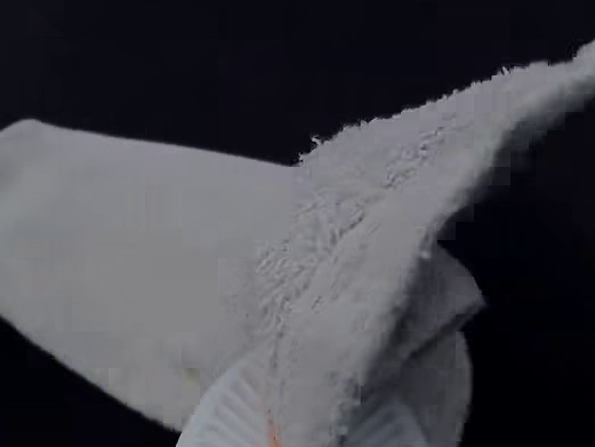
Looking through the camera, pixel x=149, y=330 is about 9.8 in away.
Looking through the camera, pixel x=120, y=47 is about 14.9 in away.
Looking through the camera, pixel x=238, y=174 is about 10.8 in away.
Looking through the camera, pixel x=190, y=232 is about 10.5 in away.
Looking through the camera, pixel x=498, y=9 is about 11.5 in away.
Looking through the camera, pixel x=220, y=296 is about 9.6 in away.
